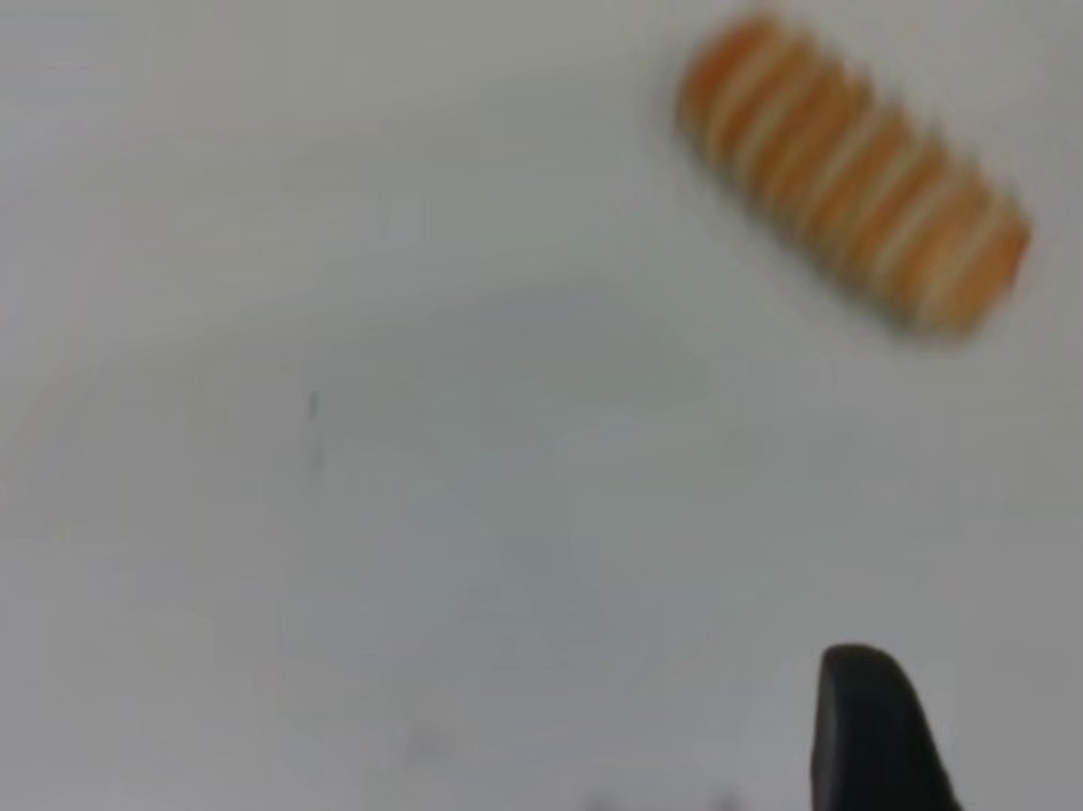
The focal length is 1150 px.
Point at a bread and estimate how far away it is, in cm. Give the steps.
Location: (856, 175)
Opposite edges: (695, 58), (1003, 295)
Span in pixels = √((1003 - 695)² + (295 - 58)²) = 389 px
Physical span ≈ 13.5 cm
Distance = focal length · physical span / span in pixels = 1150 · 13.5 / 389 = 39.9 cm
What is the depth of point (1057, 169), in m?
0.440
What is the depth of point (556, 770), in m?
0.364
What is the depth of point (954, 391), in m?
0.409
